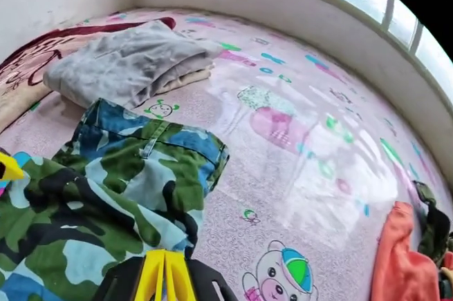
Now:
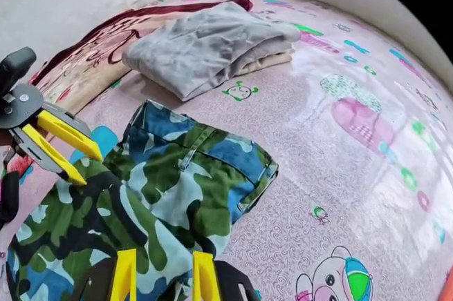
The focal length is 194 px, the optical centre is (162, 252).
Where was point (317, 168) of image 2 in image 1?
[240, 175]
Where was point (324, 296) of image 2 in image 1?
[270, 287]
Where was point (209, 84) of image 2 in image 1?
[131, 103]
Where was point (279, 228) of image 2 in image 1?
[215, 236]
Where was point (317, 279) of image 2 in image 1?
[260, 274]
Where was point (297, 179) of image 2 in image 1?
[224, 188]
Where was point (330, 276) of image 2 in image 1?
[271, 268]
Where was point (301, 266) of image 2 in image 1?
[243, 266]
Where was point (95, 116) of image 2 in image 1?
[13, 141]
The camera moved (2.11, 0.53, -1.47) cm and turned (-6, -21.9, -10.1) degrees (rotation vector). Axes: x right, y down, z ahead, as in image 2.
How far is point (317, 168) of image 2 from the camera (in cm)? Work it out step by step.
In image 1: (240, 175)
Lens distortion: too large to triangulate
Estimated depth: about 25.0 cm
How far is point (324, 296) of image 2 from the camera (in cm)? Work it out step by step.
In image 1: (270, 287)
Lens distortion: too large to triangulate
Estimated depth: about 21.6 cm
